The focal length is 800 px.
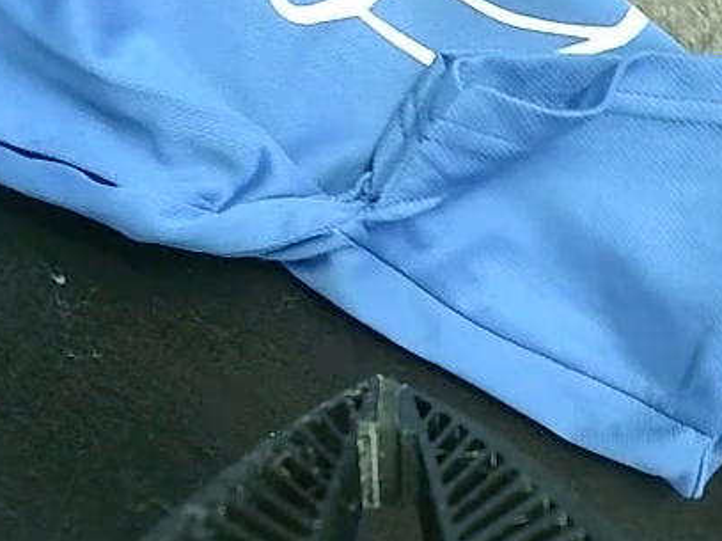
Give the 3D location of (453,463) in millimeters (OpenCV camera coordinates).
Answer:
(13, 27, 110)

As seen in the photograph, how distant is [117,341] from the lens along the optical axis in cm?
26.7

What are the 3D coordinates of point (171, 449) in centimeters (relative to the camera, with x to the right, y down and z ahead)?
(-6.3, 6.0, 27.5)

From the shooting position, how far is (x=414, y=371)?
0.262 metres

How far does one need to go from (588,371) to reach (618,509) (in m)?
0.055

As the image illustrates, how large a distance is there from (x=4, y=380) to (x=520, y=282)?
170mm

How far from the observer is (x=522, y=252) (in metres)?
0.244

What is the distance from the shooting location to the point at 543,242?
24.2cm

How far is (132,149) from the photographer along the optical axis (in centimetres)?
23.7

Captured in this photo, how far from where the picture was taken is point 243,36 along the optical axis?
0.768 feet

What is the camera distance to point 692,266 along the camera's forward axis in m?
0.232

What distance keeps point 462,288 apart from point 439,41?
74 mm

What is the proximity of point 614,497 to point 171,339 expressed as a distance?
0.516 ft

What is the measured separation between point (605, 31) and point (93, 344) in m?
0.186

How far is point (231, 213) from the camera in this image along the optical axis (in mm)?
235

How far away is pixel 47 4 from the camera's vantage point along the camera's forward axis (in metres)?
0.229

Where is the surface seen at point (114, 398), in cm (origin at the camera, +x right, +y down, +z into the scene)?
(-8.1, 4.2, 27.2)

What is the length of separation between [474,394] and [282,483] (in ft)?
0.541
